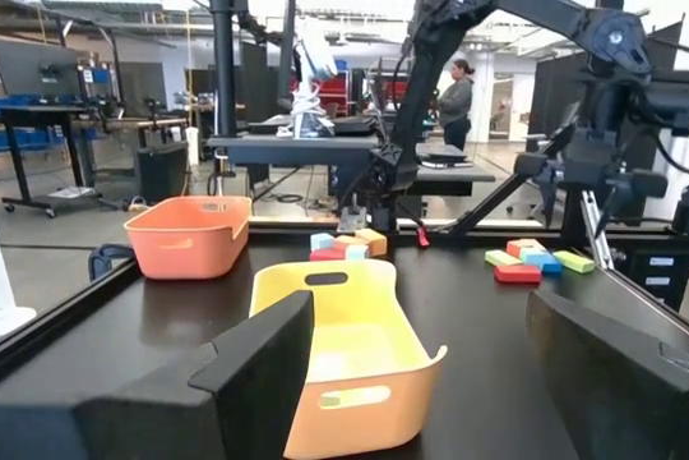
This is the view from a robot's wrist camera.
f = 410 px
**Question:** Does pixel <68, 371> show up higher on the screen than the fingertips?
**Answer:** no

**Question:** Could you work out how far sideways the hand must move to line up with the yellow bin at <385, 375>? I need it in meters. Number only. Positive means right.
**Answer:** -0.010

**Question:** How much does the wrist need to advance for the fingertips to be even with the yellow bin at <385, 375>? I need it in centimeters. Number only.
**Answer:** 12.3

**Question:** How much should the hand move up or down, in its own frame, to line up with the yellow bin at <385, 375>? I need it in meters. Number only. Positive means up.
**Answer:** -0.121

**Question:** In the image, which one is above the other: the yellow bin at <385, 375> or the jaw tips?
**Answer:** the jaw tips

